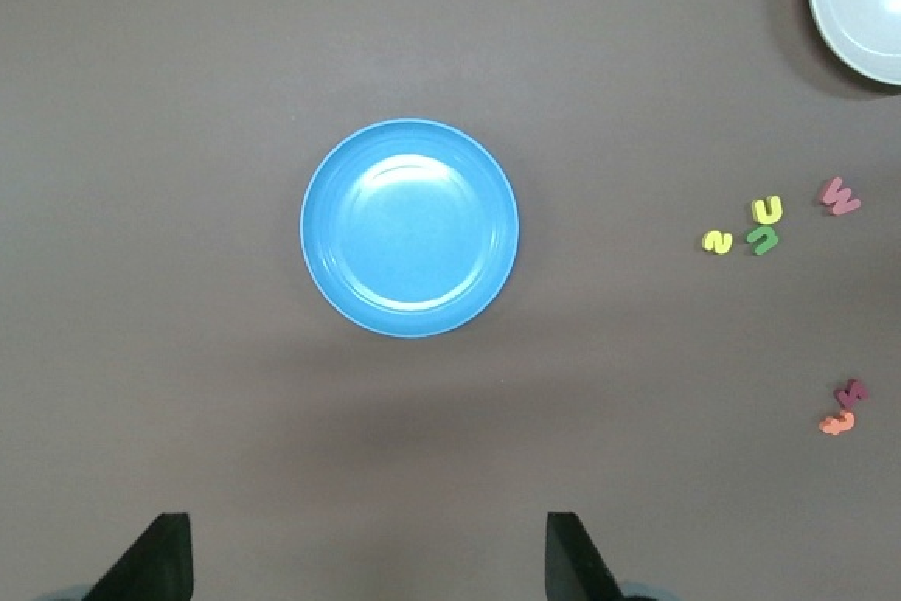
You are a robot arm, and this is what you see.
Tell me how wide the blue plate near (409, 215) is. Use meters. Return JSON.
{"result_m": 0.197}
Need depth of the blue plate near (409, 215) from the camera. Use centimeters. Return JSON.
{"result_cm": 56.1}
